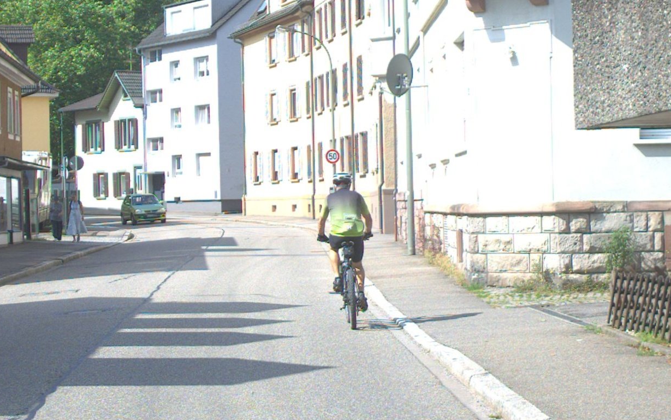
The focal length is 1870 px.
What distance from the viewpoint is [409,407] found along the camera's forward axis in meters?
13.5

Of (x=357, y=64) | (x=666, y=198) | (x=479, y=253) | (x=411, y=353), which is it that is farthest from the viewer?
(x=357, y=64)

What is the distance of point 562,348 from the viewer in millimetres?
16875

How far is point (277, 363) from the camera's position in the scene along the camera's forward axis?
55.9ft

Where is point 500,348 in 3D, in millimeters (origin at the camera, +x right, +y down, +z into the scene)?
(1527, 1269, 17347)

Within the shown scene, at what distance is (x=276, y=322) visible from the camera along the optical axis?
73.5 feet

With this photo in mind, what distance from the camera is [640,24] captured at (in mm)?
15958

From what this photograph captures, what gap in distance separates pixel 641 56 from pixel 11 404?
6107 mm

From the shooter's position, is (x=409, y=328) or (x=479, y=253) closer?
(x=409, y=328)

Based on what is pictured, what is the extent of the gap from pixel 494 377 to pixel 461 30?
60.0 feet

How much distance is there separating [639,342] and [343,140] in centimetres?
6292

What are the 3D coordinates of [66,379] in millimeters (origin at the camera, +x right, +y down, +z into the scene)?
(-2238, 1405, 15513)

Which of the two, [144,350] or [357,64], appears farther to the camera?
[357,64]

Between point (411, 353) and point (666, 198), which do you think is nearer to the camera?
point (411, 353)

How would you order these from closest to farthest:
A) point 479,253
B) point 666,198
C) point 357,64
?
point 666,198 < point 479,253 < point 357,64

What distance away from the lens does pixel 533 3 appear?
26.5 meters

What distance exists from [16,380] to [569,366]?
15.2 ft

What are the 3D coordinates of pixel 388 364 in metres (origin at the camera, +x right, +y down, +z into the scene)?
(0.48, 1.38, 16.87)

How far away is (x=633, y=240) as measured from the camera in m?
25.9

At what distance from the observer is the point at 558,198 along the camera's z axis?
86.2 ft

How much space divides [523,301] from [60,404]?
12105mm

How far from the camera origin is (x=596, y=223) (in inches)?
1025

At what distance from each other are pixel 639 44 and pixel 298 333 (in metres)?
6.11
